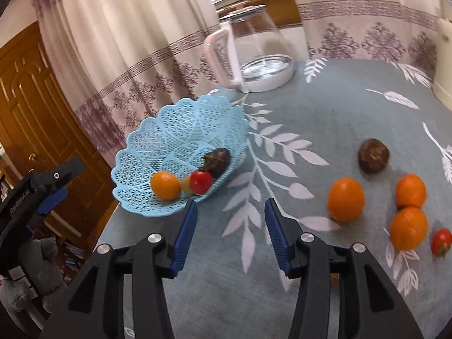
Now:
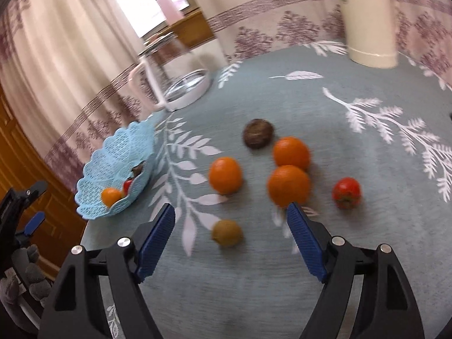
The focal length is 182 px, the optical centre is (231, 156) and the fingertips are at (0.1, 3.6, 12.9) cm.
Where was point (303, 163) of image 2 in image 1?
[421, 206]
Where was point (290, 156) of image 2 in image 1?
[415, 197]
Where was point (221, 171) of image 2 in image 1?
[344, 194]
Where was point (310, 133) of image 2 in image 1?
[416, 170]
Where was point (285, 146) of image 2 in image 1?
[411, 184]
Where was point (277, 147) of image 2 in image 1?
[403, 182]
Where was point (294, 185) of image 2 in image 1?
[420, 231]
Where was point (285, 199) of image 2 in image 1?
[411, 244]
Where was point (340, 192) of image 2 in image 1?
[439, 242]
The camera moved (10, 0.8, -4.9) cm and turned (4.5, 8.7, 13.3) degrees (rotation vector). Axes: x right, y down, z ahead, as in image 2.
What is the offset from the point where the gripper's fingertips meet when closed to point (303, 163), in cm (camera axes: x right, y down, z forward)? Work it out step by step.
Match in image 1: (421, 206)
Lens distortion: too large to triangulate
Depth by eye ≈ 16.6 cm
Right of the camera ≈ 7.0 cm
Down from the camera ≈ 0.6 cm
From the fingertips = (right, down, depth) - fingertips = (7.0, 0.6, 16.6) - (0.1, 3.6, 12.9) = (6.9, -3.0, 3.7) cm
Is that point where the fingertips would close? no
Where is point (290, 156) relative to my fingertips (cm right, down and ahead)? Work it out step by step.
Match in image 1: (415, 197)
Lens distortion: too large to triangulate
Depth by eye ≈ 16.5 cm
Right of the camera ≈ 5.6 cm
Down from the camera ≈ 0.0 cm
From the fingertips = (right, down, depth) - fingertips = (5.6, 0.0, 16.5) - (0.1, 3.6, 12.9) = (5.5, -3.6, 3.6) cm
Is that point where the fingertips would close? no
